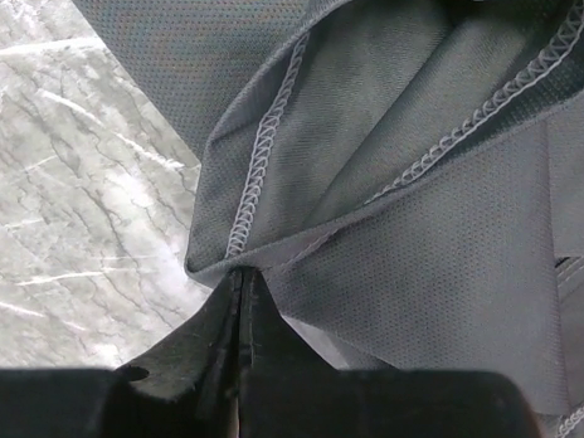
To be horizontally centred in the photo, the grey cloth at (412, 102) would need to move left.
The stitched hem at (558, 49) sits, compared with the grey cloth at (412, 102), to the right in the photo.
